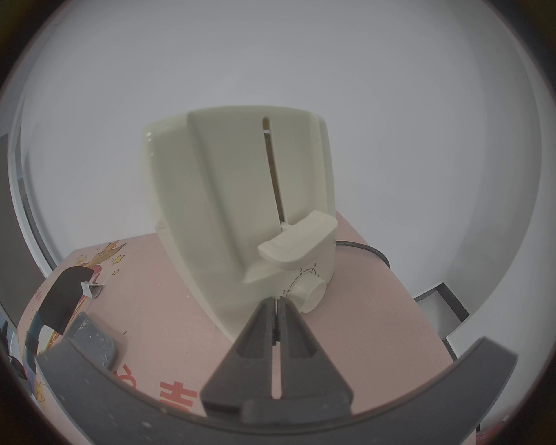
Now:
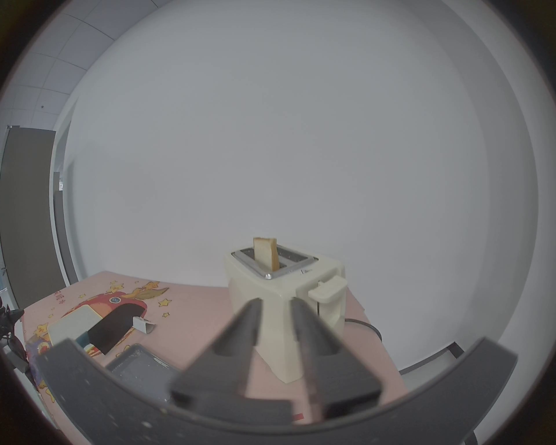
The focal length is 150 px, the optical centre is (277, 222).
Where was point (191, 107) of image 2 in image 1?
out of view
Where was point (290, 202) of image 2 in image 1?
[247, 97]
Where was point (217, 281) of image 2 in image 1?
hidden
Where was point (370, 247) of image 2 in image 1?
[359, 155]
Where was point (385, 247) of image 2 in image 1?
[378, 156]
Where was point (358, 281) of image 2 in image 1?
[347, 200]
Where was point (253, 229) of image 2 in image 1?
hidden
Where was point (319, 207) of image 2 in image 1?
[288, 99]
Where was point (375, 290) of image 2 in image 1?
[368, 213]
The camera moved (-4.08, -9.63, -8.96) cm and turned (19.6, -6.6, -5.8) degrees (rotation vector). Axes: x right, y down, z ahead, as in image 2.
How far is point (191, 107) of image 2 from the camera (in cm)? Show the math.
Same point in image 1: out of view, so can't triangulate
Estimated depth ≈ 36.9 cm
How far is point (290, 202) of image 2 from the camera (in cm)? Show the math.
Same point in image 1: (247, 97)
Lens distortion: too large to triangulate
Estimated depth ≈ 39.0 cm
